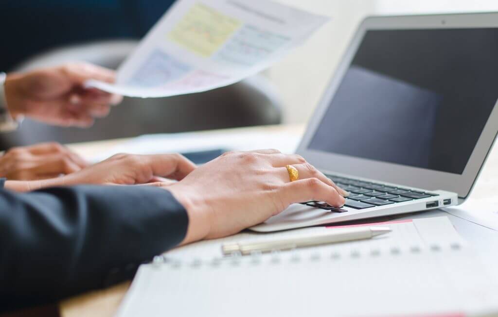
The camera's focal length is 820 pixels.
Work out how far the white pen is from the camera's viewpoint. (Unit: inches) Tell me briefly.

Approximately 24.0 inches.

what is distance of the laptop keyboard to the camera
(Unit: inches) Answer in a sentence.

Its depth is about 28.3 inches.

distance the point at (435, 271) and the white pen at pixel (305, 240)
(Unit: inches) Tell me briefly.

4.3 inches or so.

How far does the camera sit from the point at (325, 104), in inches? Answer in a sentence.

That's 36.3 inches.

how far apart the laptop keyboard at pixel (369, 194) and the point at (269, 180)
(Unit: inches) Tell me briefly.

Somewhere around 3.9 inches.

